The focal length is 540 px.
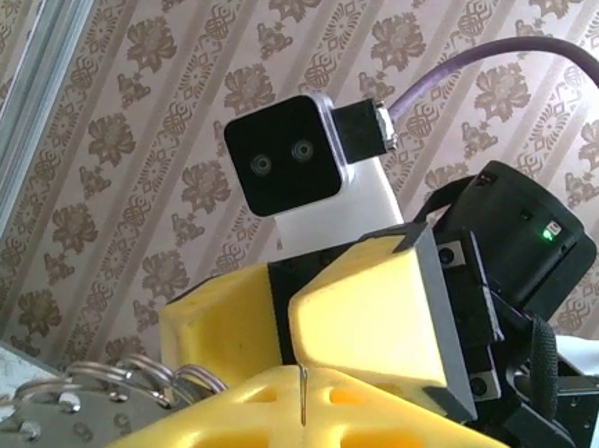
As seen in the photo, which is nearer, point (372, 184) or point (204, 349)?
point (204, 349)

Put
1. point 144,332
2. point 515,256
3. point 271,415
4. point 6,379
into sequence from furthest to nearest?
1. point 144,332
2. point 6,379
3. point 515,256
4. point 271,415

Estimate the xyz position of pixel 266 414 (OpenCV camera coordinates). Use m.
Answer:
(-0.005, 0.026, 0.076)

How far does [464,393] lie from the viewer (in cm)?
14.1

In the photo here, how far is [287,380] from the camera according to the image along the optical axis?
0.085 metres

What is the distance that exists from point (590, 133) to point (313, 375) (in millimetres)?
675

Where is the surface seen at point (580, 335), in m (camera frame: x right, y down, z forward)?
(0.357, 0.141, 0.693)

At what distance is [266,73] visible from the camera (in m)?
0.672

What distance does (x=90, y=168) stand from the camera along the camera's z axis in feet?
2.345

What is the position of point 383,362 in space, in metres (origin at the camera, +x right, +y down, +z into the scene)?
(0.019, 0.031, 0.122)

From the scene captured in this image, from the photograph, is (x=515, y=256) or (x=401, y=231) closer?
(x=401, y=231)

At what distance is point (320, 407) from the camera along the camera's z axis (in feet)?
0.253

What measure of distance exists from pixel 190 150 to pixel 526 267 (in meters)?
0.524

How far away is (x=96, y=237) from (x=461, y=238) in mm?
631

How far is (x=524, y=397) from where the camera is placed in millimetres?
267

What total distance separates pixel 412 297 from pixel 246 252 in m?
0.594

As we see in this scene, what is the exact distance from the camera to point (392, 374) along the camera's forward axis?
12.2cm

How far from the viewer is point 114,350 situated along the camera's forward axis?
757 millimetres

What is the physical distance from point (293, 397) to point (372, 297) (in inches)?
1.94

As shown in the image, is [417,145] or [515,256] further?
[417,145]

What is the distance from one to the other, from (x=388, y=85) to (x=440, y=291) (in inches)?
21.73

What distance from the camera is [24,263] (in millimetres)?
749

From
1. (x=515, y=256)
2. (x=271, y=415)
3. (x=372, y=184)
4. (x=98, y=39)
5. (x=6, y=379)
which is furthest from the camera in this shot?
(x=98, y=39)
